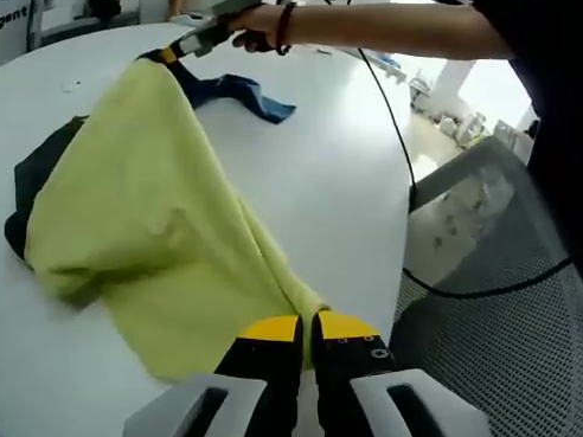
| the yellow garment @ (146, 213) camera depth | 14.7cm |
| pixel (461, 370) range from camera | 14.3cm |
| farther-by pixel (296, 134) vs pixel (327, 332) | 27.5cm |
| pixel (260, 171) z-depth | 28.1cm |
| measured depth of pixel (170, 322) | 13.3cm |
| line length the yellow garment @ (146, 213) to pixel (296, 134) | 27.5cm |
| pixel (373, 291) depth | 21.5cm |
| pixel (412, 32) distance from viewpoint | 19.6cm |
